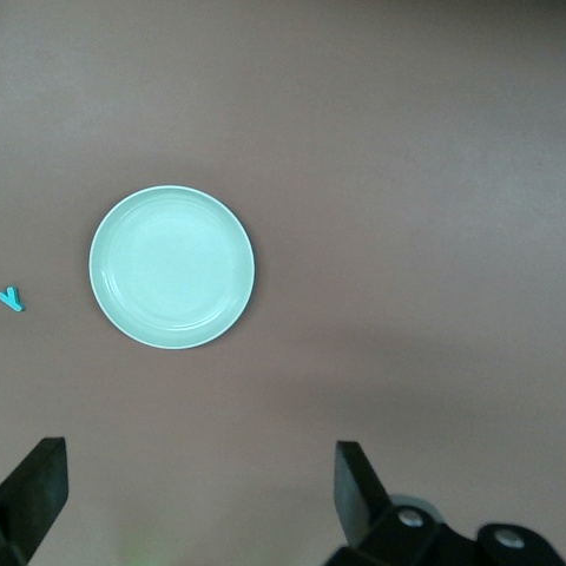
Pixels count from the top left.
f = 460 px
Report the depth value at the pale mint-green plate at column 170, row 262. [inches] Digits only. 22.3
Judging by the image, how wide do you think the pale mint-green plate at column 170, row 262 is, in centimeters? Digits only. 19.8
